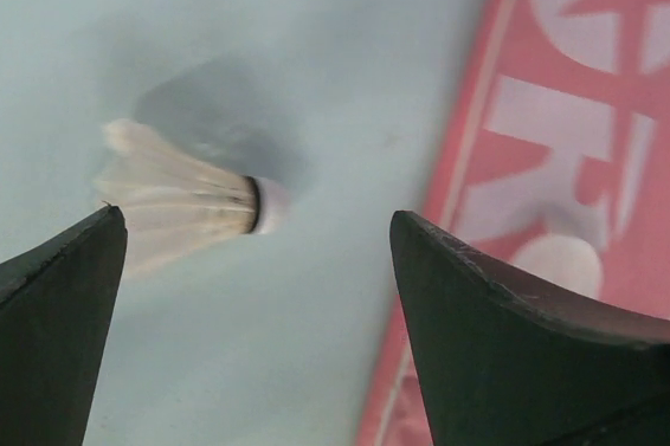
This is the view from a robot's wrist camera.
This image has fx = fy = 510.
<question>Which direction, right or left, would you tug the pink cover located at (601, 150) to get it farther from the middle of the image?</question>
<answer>right</answer>
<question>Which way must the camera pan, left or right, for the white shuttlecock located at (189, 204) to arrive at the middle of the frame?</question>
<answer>left</answer>
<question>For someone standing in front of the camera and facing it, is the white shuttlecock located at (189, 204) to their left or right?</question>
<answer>right</answer>
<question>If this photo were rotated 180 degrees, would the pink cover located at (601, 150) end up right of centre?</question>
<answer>no</answer>
